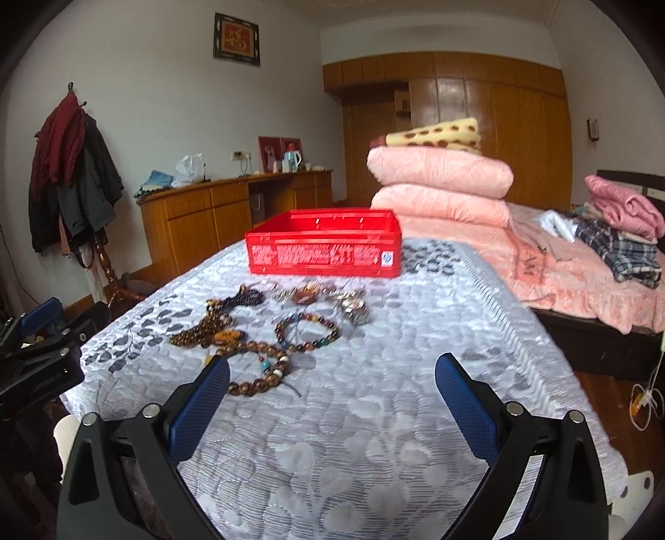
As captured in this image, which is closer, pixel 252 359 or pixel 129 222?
pixel 252 359

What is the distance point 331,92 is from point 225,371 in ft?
14.95

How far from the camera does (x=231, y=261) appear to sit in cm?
48.0

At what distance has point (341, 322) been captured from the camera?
0.911 ft

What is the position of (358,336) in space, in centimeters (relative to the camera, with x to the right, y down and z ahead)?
(2.6, 5.4, 25.3)

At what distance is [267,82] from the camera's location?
227.8 cm

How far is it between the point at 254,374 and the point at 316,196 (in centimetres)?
283.0

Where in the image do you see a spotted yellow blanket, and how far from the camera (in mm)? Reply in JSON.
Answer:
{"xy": [437, 135], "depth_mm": 920}

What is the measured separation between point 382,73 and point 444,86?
91.6 centimetres

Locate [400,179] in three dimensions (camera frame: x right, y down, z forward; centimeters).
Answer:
(30.0, -45.6, 103.6)

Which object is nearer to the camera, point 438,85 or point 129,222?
point 129,222

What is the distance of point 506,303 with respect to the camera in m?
0.28

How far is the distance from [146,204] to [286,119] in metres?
2.13

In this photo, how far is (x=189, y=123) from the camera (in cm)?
167.4

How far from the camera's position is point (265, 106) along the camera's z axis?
238.4 centimetres

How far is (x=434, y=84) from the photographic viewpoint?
2480 mm

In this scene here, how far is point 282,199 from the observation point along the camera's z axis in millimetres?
2496

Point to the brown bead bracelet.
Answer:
(258, 370)

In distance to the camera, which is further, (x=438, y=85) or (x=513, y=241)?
(x=438, y=85)
